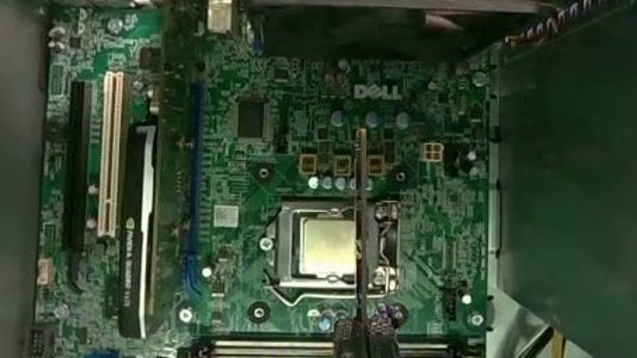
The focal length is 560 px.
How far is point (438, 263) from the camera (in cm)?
30.6
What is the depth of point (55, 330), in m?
0.293
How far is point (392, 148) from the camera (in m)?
0.308
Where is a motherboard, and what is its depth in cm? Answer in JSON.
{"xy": [198, 247], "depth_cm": 30.0}
